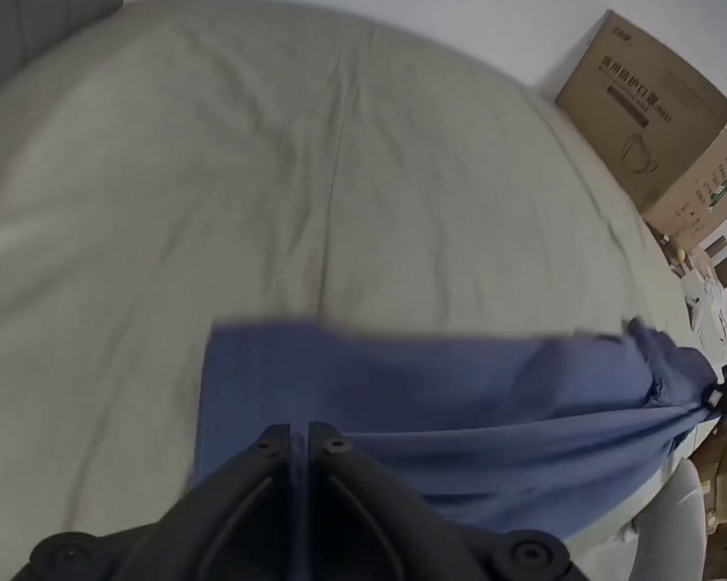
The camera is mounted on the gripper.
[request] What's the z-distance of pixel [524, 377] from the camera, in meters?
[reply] Roughly 0.237 m.
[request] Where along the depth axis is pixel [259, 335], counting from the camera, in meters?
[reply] 0.182 m.
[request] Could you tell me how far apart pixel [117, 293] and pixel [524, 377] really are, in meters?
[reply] Around 0.298 m, point to point.
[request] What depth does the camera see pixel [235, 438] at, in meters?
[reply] I'd estimate 0.149 m.
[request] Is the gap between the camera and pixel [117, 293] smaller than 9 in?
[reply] yes
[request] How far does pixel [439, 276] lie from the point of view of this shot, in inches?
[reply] Looks like 10.2 in.
